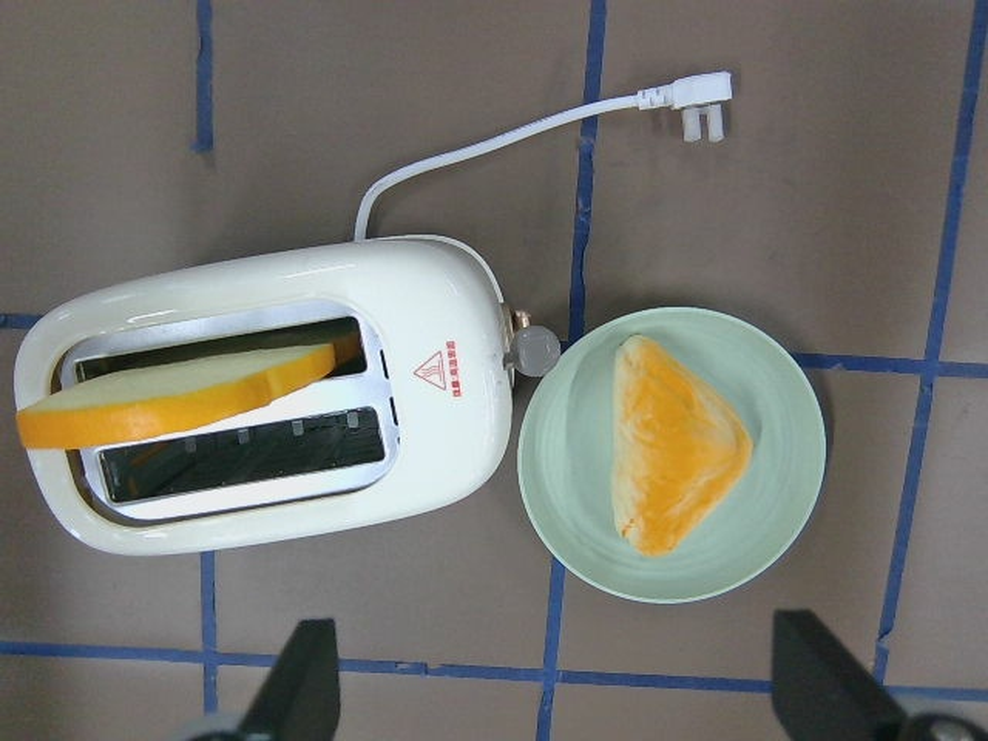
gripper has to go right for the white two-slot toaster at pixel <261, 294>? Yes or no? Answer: No
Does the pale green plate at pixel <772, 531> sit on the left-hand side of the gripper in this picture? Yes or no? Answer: No
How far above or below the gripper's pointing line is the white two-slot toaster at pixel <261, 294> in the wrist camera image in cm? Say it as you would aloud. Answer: Seven centimetres up
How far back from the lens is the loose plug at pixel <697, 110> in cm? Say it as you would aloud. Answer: Forty-three centimetres
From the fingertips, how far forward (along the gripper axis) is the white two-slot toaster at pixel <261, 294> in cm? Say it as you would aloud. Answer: Sixteen centimetres
